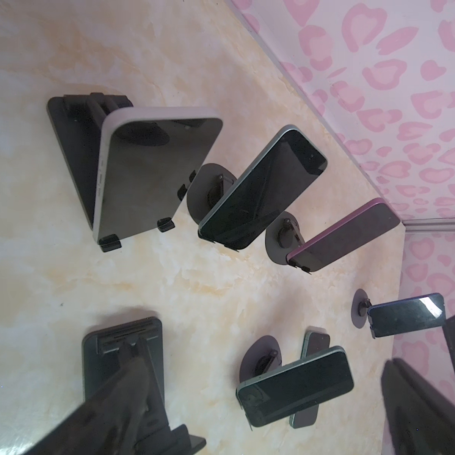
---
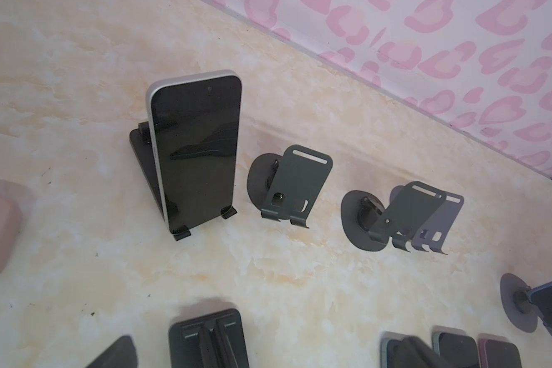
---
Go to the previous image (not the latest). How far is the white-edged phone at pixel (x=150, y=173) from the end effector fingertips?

approx. 14 cm

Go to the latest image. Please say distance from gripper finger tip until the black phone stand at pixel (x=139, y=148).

approx. 27 cm

